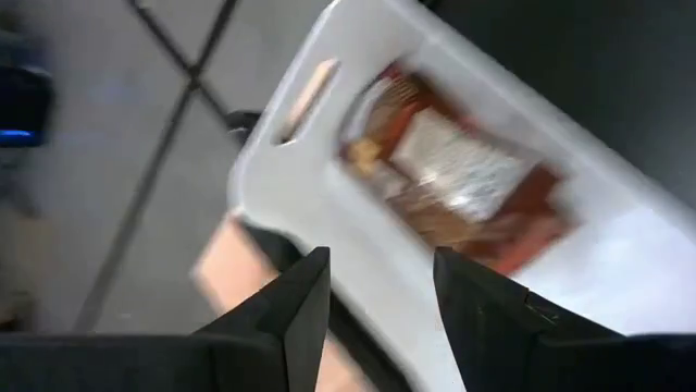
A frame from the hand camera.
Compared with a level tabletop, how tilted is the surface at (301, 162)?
88°
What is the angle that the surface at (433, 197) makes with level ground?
7°
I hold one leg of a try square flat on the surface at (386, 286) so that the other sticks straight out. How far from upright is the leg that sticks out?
89°
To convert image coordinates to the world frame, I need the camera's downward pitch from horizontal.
56°
